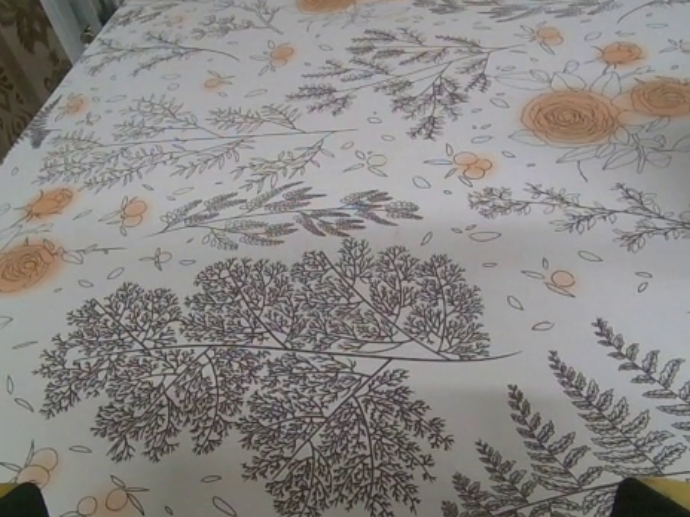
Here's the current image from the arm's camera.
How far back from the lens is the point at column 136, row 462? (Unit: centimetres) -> The depth is 17.0 cm.
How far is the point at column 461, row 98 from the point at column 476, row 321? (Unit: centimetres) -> Approximately 12.8 cm.
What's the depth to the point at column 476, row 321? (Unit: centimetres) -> The point at column 476, row 321 sits about 19.2 cm away.
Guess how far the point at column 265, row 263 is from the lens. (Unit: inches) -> Depth: 8.7 in.
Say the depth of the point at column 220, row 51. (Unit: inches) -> Roughly 13.4 in from the viewpoint.
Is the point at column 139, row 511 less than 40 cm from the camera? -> Yes
